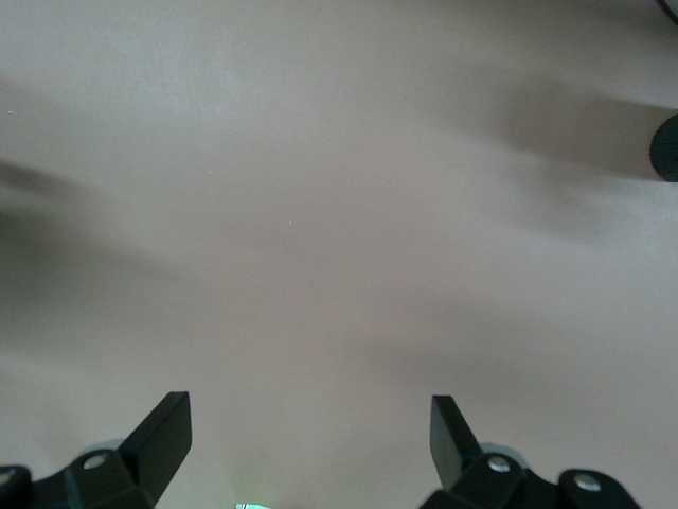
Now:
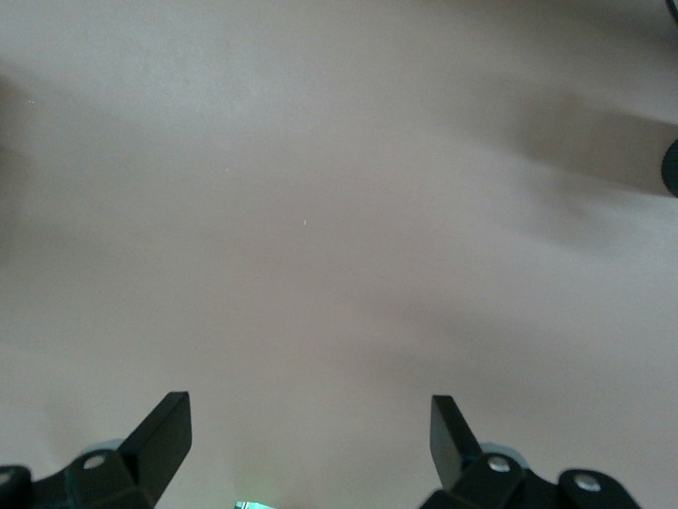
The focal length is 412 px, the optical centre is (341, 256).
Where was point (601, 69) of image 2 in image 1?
[583, 54]
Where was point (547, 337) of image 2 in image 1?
[540, 329]
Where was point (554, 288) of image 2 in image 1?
[546, 279]
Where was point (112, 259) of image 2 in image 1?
[100, 266]
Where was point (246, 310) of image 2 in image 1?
[235, 312]
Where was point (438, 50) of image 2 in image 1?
[416, 42]
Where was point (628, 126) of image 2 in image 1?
[614, 111]
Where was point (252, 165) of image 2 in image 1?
[234, 167]
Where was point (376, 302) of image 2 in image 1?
[365, 300]
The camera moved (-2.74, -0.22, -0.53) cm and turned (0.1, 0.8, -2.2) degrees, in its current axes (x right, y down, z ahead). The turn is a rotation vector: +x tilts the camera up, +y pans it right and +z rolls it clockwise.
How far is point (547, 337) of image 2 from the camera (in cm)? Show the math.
Match in image 1: (540, 329)
Lens distortion: small
Without the rotation = (540, 329) rotated by (-0.1, -0.8, 2.2) degrees = (530, 337)
Shift in x = 530 − 547 = -17 px
Pixels from centre = 530 − 341 = 189 px
Depth = (focal length × move right − pixels from centre × move ahead) ÷ shift = (412 × (-2.74) − 189 × (-0.53)) ÷ (-17) = (-1128.88 − (-100.17)) ÷ (-17) = -1028.71 ÷ (-17) = 60.5 cm
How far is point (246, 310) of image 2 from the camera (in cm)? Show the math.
Match in image 1: (235, 312)
Lens distortion: small
Without the rotation = (235, 312) rotated by (-0.1, -0.8, 2.2) degrees = (227, 309)
Shift in x = 227 − 246 = -19 px
Pixels from centre = 227 − 341 = -114 px
Depth = (focal length × move right − pixels from centre × move ahead) ÷ shift = (412 × (-2.74) − (-114) × (-0.53)) ÷ (-19) = (-1128.88 − 60.42) ÷ (-19) = -1189.3 ÷ (-19) = 62.6 cm
